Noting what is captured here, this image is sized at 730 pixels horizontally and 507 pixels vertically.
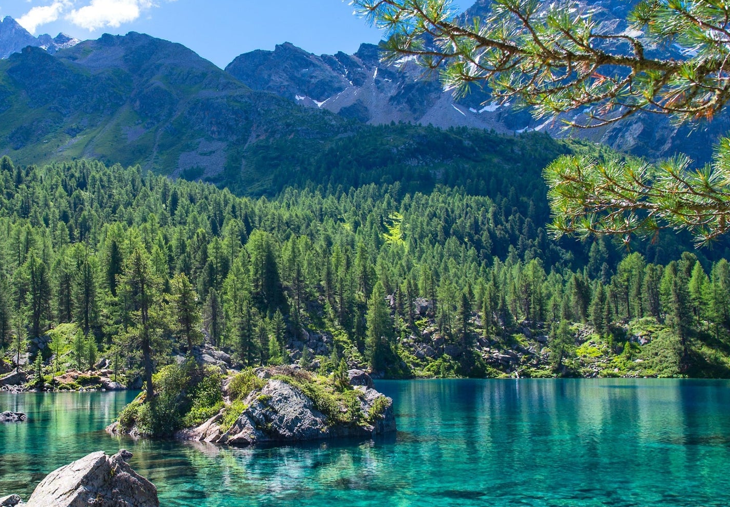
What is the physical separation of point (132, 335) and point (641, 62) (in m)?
53.9

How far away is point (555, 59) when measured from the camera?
31.9 ft

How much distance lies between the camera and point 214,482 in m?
29.6

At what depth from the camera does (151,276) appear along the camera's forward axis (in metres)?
61.0

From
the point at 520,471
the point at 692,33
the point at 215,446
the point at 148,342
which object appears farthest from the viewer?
the point at 148,342

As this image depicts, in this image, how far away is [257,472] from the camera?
32.4 meters

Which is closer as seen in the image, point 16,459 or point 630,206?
point 630,206

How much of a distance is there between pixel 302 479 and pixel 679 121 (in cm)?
2601

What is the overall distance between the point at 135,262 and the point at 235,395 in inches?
794

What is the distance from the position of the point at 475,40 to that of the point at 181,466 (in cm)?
3101

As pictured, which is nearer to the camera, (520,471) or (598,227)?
(598,227)

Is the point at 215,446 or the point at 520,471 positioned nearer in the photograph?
the point at 520,471

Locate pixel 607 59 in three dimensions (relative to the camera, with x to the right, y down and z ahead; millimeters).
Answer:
(3377, -2720, 9028)

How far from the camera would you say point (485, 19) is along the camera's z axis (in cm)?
1006

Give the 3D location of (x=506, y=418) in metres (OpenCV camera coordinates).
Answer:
(13.55, 16.04, 61.63)

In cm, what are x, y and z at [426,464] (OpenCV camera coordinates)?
(338, 1199, 3569)

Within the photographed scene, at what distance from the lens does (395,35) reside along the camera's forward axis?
32.9 feet

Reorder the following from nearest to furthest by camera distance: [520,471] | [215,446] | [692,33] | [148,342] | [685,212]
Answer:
[692,33], [685,212], [520,471], [215,446], [148,342]

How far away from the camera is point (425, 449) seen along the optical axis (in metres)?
41.3

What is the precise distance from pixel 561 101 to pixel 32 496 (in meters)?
13.5

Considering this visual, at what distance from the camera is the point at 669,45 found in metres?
9.14

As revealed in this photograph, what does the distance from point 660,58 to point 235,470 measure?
94.6 feet

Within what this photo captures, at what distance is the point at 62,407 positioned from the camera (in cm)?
6761
